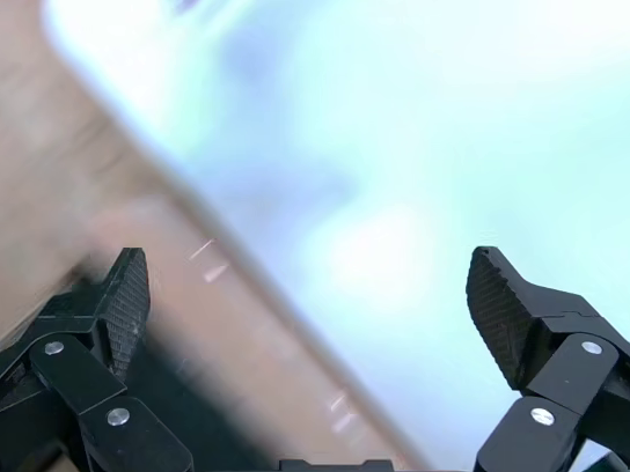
Checking: how far is the surface at (532, 43) from my camera right now (m)? 0.349
What's the camera's distance to the surface at (242, 59) (m)? 0.332
The surface at (375, 71) — depth (m)? 0.343
